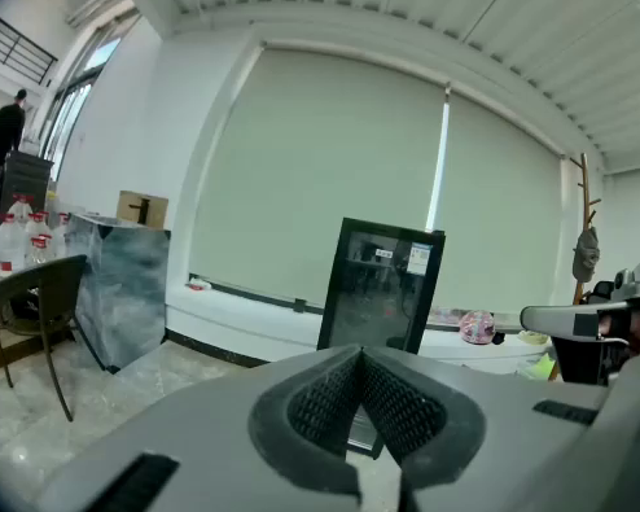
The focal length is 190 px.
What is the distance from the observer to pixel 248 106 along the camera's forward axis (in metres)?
1.334

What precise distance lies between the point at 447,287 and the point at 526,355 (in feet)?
3.727

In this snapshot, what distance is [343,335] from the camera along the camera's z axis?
730 millimetres

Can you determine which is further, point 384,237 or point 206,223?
point 206,223

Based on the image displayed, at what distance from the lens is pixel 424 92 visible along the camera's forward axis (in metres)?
1.220

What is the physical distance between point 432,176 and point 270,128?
130.4 cm

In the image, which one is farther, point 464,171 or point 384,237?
point 464,171

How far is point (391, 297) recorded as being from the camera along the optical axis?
25.91 inches

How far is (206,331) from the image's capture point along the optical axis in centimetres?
127.5

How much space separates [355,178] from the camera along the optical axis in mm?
1329

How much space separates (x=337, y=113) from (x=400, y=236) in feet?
4.031

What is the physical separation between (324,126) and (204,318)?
1612mm

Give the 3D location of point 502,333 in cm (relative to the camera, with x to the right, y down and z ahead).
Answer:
(150.4, 69.5, 116.2)

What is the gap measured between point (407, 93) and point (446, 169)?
0.741m

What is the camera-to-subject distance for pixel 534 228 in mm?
1228

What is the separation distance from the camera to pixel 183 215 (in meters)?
1.298

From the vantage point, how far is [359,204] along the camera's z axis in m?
1.343

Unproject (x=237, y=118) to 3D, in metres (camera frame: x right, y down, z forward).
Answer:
(-0.694, -1.072, 1.347)

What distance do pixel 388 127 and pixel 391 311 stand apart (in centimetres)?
137.7

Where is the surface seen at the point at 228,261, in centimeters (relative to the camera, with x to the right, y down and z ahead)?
(-68.4, 4.1, 144.4)
